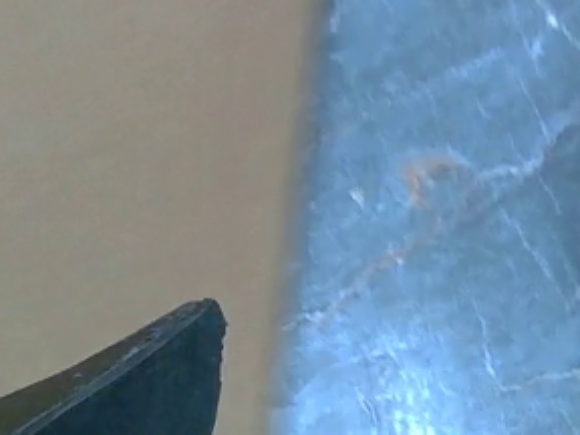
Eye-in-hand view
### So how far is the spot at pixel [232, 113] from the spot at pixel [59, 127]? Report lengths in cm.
Estimated: 6.6 cm.

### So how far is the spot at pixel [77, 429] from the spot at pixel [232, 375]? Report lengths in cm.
Estimated: 16.8 cm.

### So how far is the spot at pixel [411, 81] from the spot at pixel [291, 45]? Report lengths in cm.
Estimated: 4.1 cm.

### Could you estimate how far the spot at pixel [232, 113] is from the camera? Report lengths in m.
The depth is 0.272 m.

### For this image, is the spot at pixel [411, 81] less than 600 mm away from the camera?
Yes

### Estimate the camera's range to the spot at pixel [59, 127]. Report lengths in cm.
30.5 cm, roughly.

